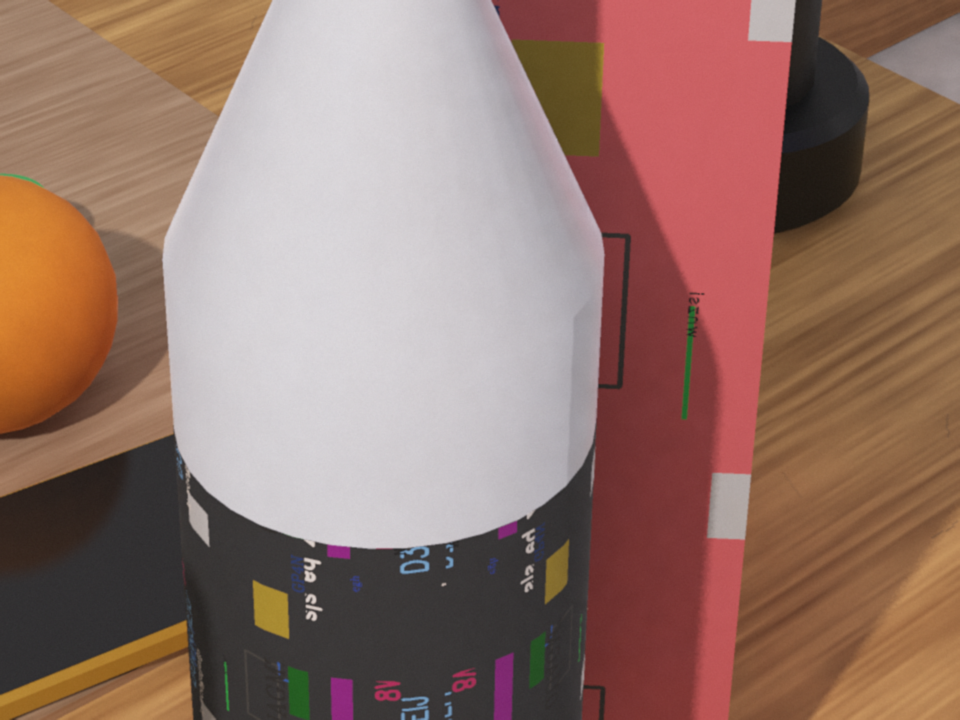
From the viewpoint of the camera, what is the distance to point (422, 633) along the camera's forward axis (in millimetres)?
460

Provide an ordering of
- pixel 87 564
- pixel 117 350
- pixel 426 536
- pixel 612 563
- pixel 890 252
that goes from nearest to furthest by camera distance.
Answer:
1. pixel 426 536
2. pixel 612 563
3. pixel 87 564
4. pixel 117 350
5. pixel 890 252

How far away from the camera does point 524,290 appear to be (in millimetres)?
433

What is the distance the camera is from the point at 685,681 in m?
0.566

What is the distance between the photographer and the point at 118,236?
793 millimetres

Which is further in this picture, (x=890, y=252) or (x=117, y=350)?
(x=890, y=252)

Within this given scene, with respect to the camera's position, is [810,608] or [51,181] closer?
[810,608]

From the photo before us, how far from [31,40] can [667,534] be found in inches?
16.52

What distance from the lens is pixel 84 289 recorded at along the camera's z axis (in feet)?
2.255

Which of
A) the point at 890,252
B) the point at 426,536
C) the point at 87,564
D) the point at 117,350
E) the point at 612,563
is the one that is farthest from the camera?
the point at 890,252

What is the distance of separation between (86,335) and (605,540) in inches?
7.79

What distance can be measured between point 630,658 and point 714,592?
25 mm

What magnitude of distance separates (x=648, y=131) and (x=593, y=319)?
51mm

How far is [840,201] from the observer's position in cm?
80.9

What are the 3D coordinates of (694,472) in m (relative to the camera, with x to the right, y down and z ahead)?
(0.043, 0.023, 0.533)

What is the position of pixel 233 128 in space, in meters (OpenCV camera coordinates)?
(-0.040, -0.038, 0.434)

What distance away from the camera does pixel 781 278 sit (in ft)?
2.575

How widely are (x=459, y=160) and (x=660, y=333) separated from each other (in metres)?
0.102

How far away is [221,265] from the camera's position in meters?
0.434

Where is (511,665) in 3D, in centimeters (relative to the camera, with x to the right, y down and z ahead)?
(0.6, 5.5, 47.4)

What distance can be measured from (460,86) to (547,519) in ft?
0.272

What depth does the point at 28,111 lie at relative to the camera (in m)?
0.852
